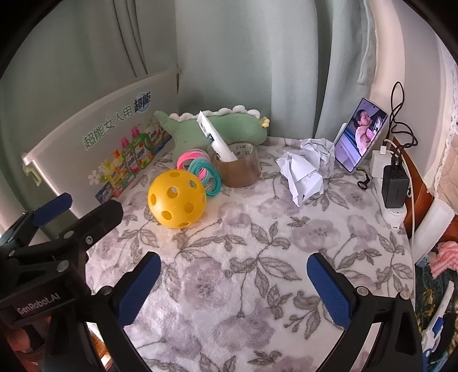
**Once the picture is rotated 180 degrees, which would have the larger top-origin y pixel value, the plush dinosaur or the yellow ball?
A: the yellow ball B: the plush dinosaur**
B

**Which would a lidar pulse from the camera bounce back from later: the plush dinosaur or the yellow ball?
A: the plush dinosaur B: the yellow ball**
A

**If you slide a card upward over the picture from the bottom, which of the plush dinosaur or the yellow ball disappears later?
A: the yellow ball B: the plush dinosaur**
B

